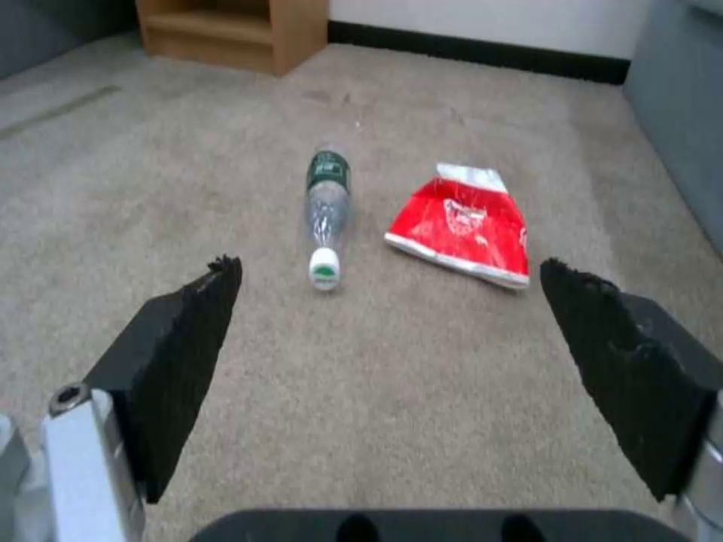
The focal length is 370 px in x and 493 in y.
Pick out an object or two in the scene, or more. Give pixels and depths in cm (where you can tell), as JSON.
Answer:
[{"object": "small clear bottle", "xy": [326, 212]}, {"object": "red snack packet", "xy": [464, 224], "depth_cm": 41.6}]

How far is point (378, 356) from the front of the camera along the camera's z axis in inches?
13.23

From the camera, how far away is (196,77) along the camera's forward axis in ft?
2.81

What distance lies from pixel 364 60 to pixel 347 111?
32.6 cm

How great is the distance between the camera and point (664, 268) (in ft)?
1.44

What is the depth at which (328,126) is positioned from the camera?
0.69 metres

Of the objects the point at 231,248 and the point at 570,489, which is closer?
the point at 570,489

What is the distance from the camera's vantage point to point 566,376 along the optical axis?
327 mm

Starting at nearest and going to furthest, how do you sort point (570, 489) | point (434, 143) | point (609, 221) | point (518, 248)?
point (570, 489)
point (518, 248)
point (609, 221)
point (434, 143)

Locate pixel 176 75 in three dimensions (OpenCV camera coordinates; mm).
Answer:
(-436, -351, 861)

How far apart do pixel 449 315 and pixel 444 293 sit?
27mm

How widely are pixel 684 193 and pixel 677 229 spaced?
0.09 meters

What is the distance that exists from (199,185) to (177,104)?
296 mm

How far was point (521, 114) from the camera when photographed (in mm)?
767

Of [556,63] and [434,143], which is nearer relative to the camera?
[434,143]

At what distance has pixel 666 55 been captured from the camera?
66.5cm

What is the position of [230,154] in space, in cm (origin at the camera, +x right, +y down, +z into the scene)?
(-21.4, -14.7, 60.1)

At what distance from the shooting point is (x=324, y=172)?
16.79 inches
